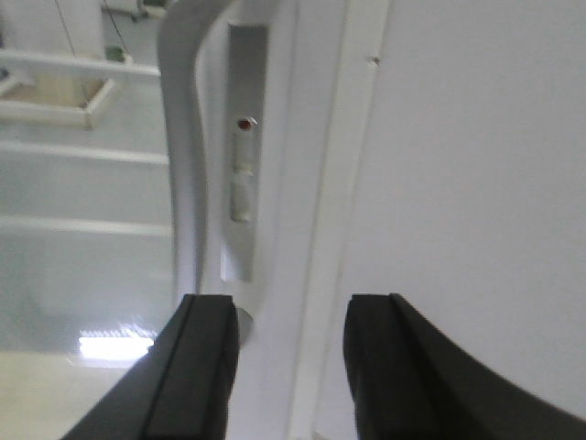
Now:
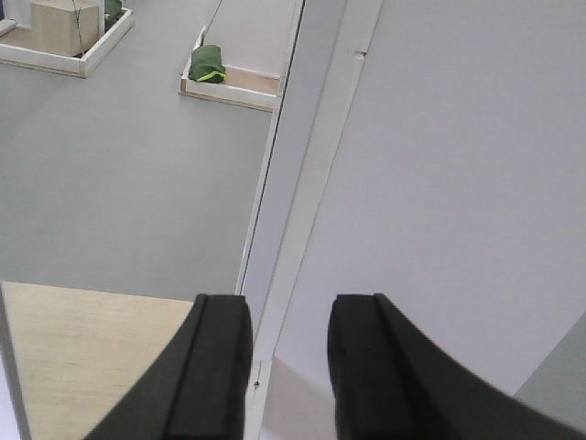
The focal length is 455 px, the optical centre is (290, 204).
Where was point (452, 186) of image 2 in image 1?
[498, 206]
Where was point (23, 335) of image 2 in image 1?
[38, 405]
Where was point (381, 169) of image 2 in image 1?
[410, 194]
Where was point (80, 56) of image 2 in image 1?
[85, 106]
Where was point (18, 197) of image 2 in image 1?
[29, 256]
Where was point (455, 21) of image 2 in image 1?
[484, 8]
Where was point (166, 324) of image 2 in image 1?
hidden
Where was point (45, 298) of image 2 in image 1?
[60, 361]
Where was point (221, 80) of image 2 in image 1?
hidden
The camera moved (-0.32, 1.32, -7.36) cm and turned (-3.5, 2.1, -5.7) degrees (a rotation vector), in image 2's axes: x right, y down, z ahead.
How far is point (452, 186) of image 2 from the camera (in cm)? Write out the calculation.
Same point in image 1: (498, 206)
Lens distortion: small
Corrected for the turn = (498, 206) rotated by (3.5, -2.1, 5.7) degrees = (478, 198)
Shift in x = 478 - 452 = 26 px
Pixels from centre = 478 - 290 = 188 px
Depth = (focal length * move right - pixels from centre * move ahead) / shift = (455 * (-0.32) - 188 * (-7.36)) / 26 = (-145.6 - (-1383.68)) / 26 = 1238.08 / 26 = 47.6 cm
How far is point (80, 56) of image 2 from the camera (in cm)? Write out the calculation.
Same point in image 1: (85, 106)
Lens distortion: small
Corrected for the turn = (85, 106) rotated by (3.5, -2.1, 5.7) degrees = (74, 53)
Shift in x = 74 - 80 = -6 px, too small to triangulate
Depth: about 254.4 cm
